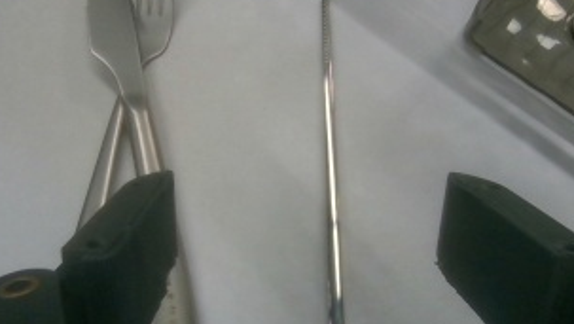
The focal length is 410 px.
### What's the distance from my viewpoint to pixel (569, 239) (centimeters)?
Around 7 cm.

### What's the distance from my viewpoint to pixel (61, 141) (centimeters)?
Around 18 cm.

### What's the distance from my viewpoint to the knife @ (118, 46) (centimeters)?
Around 19 cm.

